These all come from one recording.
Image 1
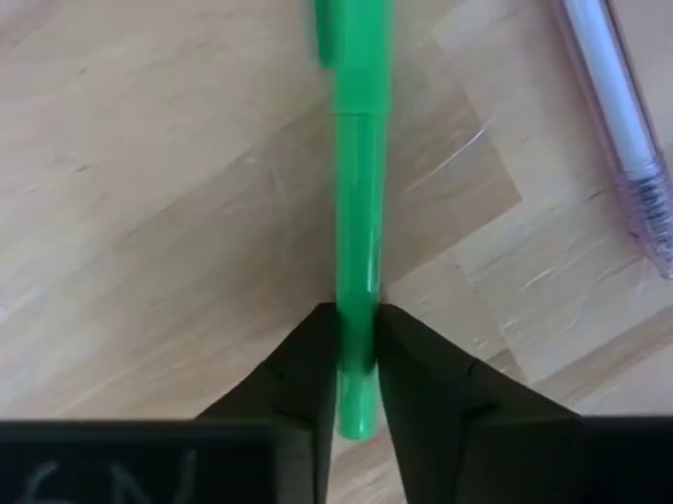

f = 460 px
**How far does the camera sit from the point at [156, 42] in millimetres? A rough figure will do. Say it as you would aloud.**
eighty-two millimetres

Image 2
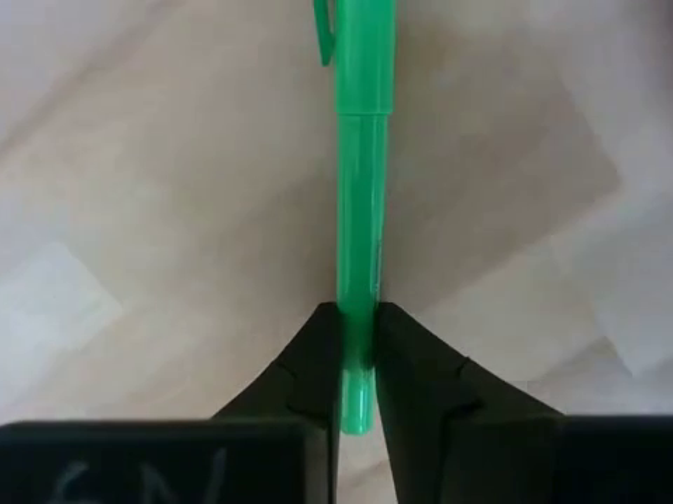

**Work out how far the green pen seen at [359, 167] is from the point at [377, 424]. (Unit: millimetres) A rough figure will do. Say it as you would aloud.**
seventy-one millimetres

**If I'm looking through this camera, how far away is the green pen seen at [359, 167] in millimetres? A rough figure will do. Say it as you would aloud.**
ninety-two millimetres

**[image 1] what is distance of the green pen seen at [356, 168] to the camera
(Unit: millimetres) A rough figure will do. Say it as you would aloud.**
eighty-one millimetres

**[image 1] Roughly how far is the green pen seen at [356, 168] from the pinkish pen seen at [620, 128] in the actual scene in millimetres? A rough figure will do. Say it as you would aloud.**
fifty-three millimetres

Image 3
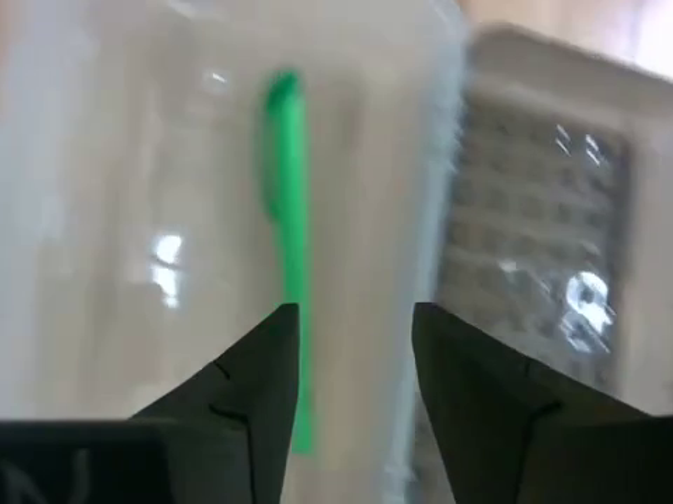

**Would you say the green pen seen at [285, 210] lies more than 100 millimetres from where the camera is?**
yes

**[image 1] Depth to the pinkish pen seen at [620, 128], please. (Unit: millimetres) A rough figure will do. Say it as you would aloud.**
ninety millimetres

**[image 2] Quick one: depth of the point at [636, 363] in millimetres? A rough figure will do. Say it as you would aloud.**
one hundred nine millimetres

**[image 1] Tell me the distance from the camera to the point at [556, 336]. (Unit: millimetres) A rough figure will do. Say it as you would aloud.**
one hundred four millimetres

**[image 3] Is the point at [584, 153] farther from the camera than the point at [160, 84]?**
yes

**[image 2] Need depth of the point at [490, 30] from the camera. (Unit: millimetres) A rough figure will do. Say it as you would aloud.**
ninety millimetres

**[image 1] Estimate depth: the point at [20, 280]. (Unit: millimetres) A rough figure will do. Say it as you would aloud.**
ninety-two millimetres

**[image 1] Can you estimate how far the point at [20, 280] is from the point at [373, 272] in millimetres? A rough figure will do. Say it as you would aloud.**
seventy-three millimetres

